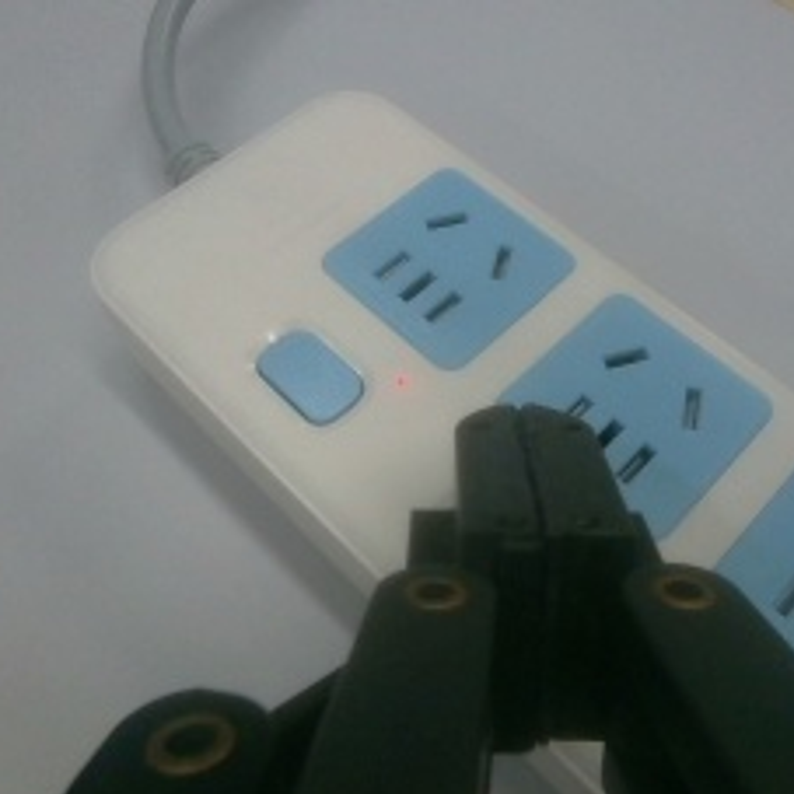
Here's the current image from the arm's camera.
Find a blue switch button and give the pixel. (309, 379)
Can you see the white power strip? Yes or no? Yes
